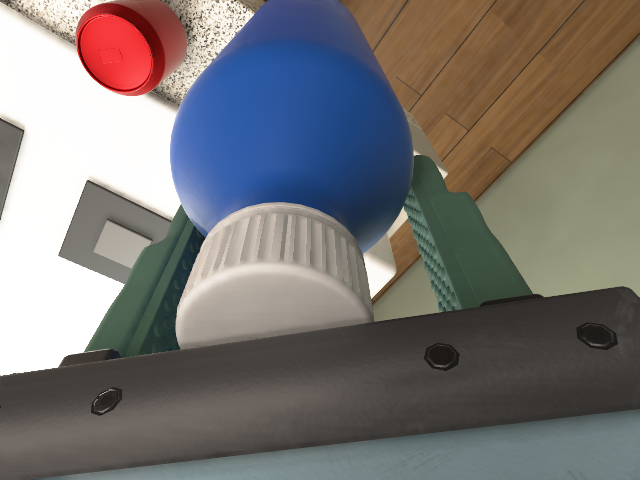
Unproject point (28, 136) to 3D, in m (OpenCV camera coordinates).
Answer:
(-0.440, -0.156, 0.632)

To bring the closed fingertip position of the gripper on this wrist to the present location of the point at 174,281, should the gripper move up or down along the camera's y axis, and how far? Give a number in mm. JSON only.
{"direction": "down", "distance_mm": 25}

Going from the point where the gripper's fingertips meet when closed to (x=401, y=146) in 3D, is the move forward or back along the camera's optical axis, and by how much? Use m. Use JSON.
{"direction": "back", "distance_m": 0.042}

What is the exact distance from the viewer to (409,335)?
2.47 inches

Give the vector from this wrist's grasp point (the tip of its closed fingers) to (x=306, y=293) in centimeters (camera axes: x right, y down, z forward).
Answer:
(0.2, 2.3, -8.8)

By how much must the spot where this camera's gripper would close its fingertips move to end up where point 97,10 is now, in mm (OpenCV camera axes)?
(-236, -233, 299)

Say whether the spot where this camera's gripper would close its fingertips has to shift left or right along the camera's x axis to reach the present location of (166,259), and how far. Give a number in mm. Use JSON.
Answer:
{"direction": "left", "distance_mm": 39}

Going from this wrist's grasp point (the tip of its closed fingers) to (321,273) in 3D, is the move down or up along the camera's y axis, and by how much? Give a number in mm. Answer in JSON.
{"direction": "down", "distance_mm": 19}

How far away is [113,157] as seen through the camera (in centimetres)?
65.2

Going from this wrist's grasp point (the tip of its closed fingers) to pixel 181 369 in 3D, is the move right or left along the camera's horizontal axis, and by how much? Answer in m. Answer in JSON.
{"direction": "left", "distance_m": 0.018}

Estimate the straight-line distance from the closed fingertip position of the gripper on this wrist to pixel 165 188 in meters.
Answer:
0.590

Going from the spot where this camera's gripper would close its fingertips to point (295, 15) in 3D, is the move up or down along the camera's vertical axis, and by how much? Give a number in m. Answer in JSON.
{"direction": "up", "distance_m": 0.060}

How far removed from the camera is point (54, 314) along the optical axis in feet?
2.761

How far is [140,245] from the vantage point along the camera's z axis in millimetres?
729

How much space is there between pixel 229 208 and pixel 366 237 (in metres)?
0.037

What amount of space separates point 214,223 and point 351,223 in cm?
3.3

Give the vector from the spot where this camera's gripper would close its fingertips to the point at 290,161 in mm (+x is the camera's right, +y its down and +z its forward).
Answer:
(-2, -3, -61)

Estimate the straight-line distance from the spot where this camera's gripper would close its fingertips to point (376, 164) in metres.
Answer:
0.053

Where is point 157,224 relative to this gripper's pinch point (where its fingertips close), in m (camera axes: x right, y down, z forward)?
(-0.272, -0.012, 0.560)

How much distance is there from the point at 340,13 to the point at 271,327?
0.511ft
